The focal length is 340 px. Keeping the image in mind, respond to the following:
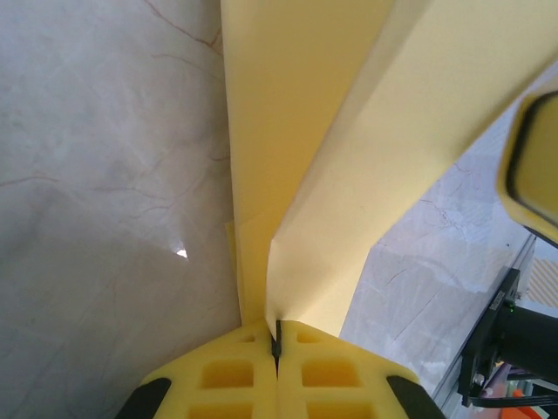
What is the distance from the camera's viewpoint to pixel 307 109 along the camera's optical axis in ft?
0.265

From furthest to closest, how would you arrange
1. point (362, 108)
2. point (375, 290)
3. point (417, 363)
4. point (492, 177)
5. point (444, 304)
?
point (492, 177) > point (444, 304) > point (417, 363) > point (375, 290) > point (362, 108)

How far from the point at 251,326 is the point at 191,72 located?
0.060 meters

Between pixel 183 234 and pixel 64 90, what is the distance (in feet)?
0.107

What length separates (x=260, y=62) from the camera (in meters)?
0.071

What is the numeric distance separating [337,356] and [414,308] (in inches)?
5.24

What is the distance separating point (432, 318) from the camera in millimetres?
214

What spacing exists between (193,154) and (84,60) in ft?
0.079

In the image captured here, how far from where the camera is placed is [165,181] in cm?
6.5

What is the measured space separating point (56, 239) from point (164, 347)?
0.032m

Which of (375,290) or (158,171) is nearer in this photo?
(158,171)

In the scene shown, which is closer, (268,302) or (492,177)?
(268,302)

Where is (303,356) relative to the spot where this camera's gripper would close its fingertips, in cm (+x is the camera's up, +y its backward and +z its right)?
(0.5, 2.3, 0.5)

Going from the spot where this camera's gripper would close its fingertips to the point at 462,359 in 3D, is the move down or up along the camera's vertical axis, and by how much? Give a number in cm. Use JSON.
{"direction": "down", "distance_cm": 10.2}

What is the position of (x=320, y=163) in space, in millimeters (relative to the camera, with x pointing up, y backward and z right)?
(9, -68, 9)

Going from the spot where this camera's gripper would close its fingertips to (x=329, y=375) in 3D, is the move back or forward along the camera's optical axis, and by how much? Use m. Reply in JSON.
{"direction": "back", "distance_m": 0.022}

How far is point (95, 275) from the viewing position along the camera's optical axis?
0.192 ft

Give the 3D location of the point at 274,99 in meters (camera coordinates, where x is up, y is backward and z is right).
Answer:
(0.024, -0.075, 0.000)

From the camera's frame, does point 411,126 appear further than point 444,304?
No

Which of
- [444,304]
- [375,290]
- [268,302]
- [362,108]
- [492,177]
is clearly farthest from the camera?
[492,177]

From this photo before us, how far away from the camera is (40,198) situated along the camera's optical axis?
1.99 inches

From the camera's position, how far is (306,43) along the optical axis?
0.078 metres

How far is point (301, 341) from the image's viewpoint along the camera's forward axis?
0.079 m

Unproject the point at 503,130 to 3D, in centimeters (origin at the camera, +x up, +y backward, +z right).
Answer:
(6.2, -26.3, 17.8)

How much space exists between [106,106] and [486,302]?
1.311ft

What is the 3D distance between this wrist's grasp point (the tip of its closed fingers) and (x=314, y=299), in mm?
18

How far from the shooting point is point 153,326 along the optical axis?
0.225ft
